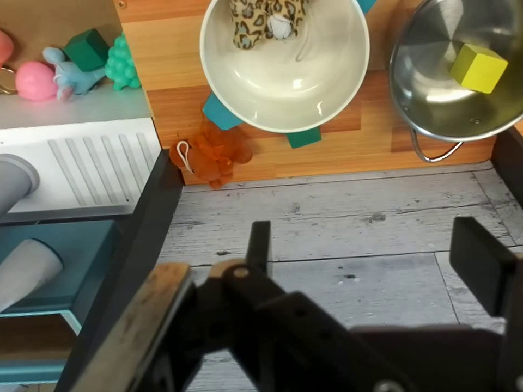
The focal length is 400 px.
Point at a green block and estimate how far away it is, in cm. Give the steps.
Location: (86, 49)
Edge pixels: (73, 62), (103, 40)
Size in the image = √((103 − 73)² + (62 − 40)²) = 37 px
True size ≈ 3.9 cm
Distance from the camera = focal length × true size ÷ size in the image = 400 × 3.9 ÷ 37 = 42.2 cm
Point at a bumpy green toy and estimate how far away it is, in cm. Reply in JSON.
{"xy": [120, 68], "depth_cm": 41.8}
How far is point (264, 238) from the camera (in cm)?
14.0
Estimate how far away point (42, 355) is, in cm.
35.4
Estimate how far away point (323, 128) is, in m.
0.387
